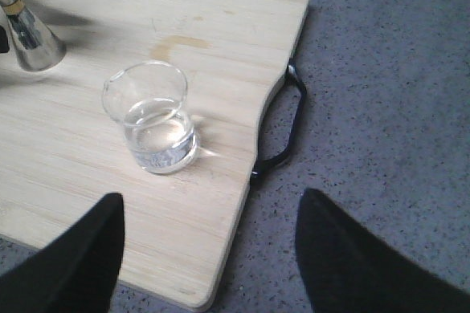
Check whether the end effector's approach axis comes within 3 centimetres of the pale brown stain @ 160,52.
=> No.
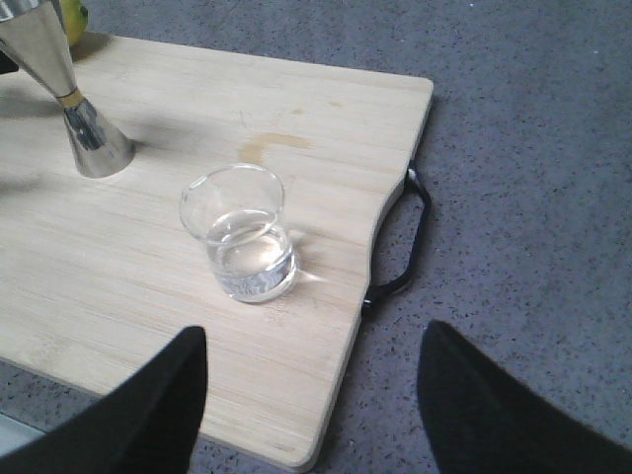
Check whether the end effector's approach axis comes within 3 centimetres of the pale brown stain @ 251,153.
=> No.
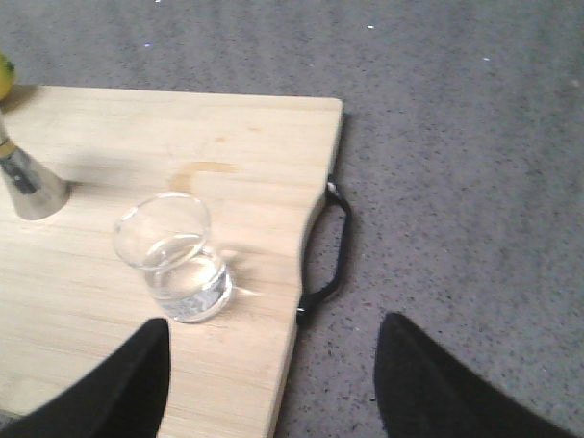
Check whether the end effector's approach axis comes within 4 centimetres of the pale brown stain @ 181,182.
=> No.
